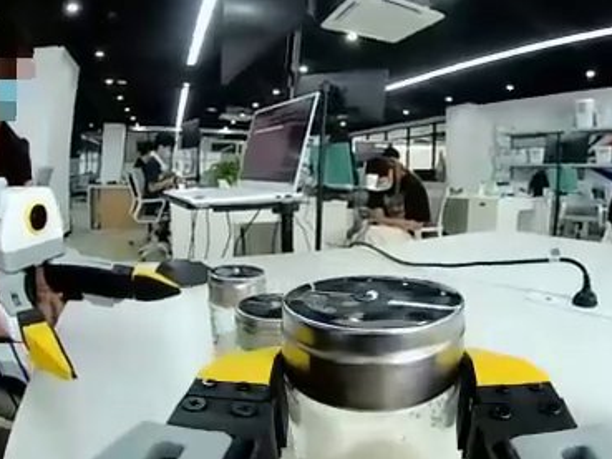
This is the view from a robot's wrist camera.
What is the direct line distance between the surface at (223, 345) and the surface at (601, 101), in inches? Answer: 231.2 inches
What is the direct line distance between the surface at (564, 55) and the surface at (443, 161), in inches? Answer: 114.2 inches
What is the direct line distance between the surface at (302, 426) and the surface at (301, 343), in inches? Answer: 1.2 inches
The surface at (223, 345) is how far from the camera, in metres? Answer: 0.249 metres
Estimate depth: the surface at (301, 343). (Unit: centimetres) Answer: 9.2 centimetres
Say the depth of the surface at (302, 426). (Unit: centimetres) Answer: 9.7 centimetres
